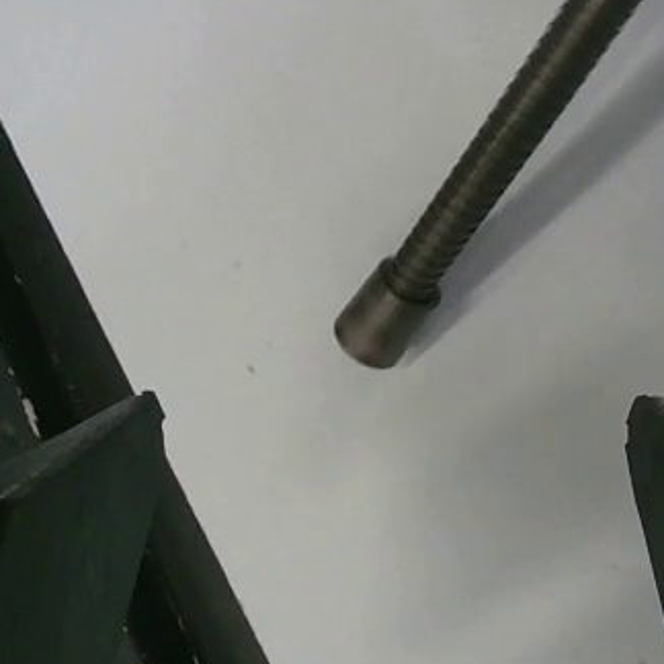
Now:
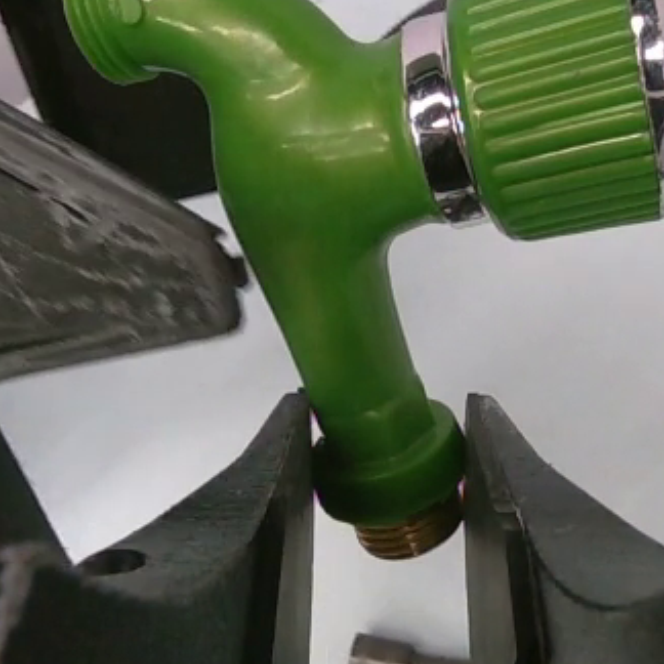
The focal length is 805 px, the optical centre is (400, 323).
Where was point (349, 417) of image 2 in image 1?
moved
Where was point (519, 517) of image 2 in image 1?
on the gripper
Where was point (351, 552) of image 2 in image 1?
[296, 29]
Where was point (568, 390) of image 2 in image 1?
out of view
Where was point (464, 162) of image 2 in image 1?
out of view
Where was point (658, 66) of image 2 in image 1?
out of view
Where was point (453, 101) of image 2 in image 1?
out of view
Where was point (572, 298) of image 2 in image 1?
out of view
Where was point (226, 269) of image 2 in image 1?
moved
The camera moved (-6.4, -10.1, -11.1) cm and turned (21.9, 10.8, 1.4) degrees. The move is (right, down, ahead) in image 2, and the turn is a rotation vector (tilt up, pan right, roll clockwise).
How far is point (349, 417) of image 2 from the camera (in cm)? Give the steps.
Match in image 1: it moved, so can't triangulate
Depth by eye ≈ 12.7 cm
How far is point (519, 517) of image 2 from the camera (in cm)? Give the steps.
Match in image 1: it moves with the camera, so can't triangulate
Depth by eye ≈ 8.9 cm
